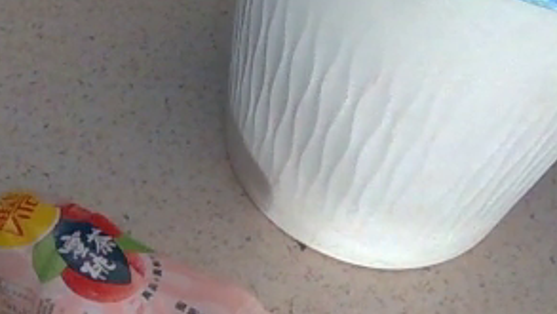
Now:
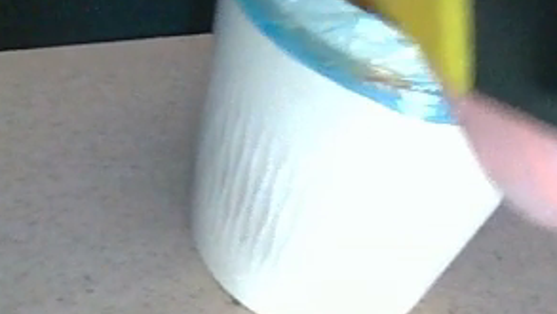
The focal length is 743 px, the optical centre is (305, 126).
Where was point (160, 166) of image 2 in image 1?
[210, 86]
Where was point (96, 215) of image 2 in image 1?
[136, 144]
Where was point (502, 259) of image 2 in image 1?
out of view
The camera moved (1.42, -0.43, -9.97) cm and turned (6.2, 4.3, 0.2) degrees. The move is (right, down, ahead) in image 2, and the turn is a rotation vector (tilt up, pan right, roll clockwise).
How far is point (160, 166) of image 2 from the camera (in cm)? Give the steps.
In image 1: (210, 86)
Lens distortion: small
With the camera's turn undone = (210, 86) rotated by (-6.2, -4.3, -0.2) degrees = (153, 167)
Parallax in x = 153 - 160 = -7 px, too small to triangulate
Depth by eye ≈ 65.5 cm
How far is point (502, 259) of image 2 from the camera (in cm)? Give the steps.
In image 1: out of view, so can't triangulate
Depth by eye ≈ 68.3 cm
